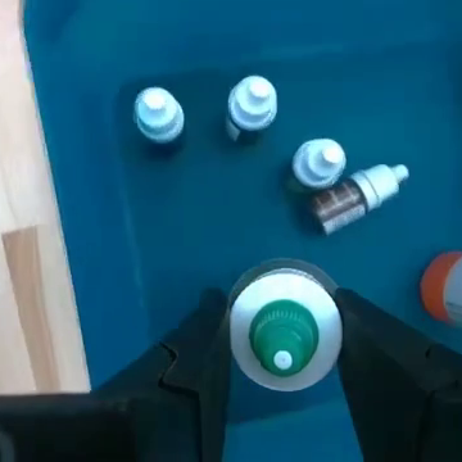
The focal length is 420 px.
> How wide does the green-capped bottle at (280,326) measure (cm)?
around 1.5 cm
> Could you estimate how far the green-capped bottle at (280,326) is from the camera (cm)?
around 8.8 cm
